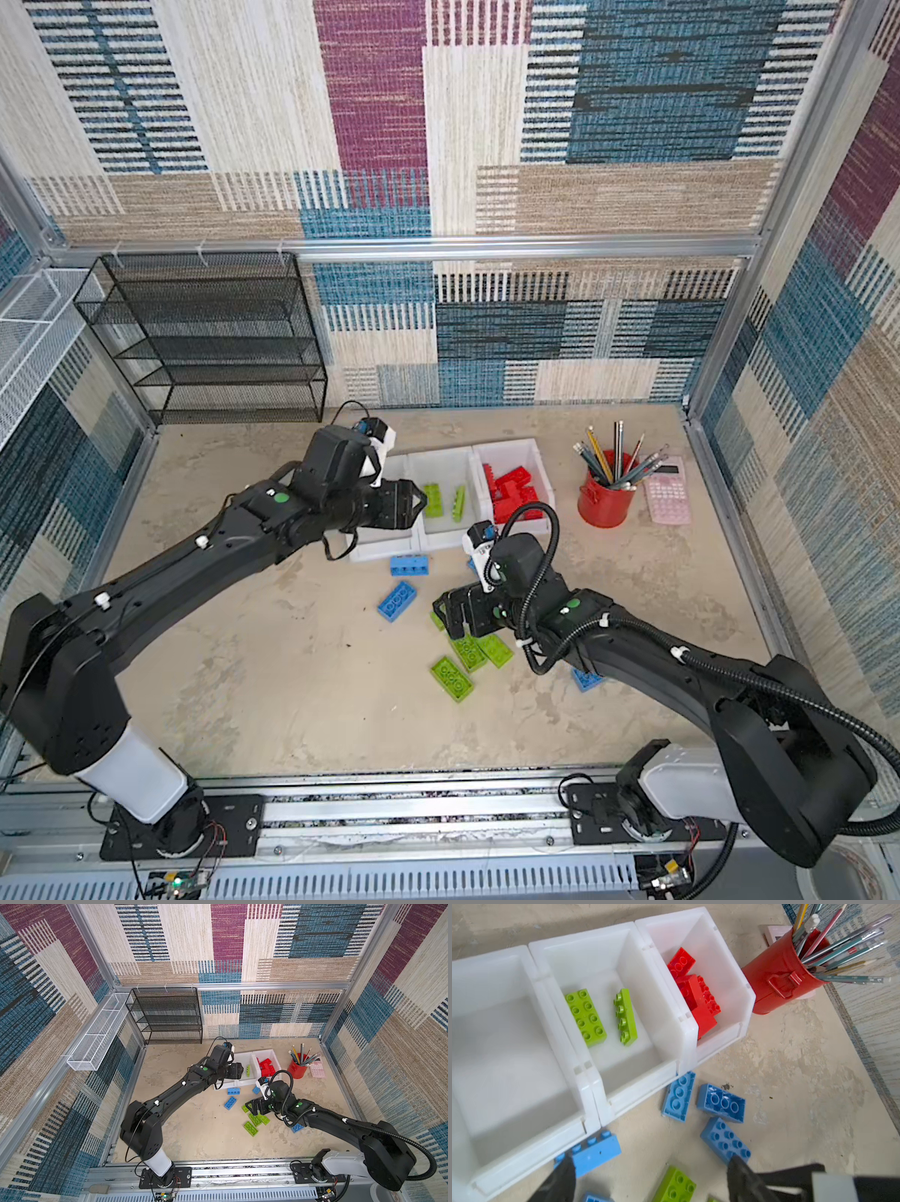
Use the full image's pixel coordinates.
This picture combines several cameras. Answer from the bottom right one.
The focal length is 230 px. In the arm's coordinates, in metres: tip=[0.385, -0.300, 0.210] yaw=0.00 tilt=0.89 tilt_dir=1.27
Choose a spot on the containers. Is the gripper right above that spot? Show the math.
Containers: pixel (580, 937)
Spot straight below the gripper: (593, 1145)
Gap right in the picture ~ -0.036 m
Gap up in the picture ~ 0.188 m
Picture right, in the arm's axes = (cos(yaw), sin(yaw)) = (cos(0.00), sin(0.00)) = (1.000, 0.000)
Picture up, in the arm's axes = (-sin(yaw), cos(yaw)) = (0.000, 1.000)
Move = gap right * picture right + gap up * picture up = -0.036 * (1.000, 0.000) + 0.188 * (0.000, 1.000) = (-0.036, 0.188) m
Goal = tip + move = (0.385, -0.300) + (-0.036, 0.188) = (0.349, -0.112) m
Length of the move = sqrt((-0.036)**2 + 0.188**2) = 0.191 m
Lined up (within 0.02 m)? 0.191 >= 0.02, so no
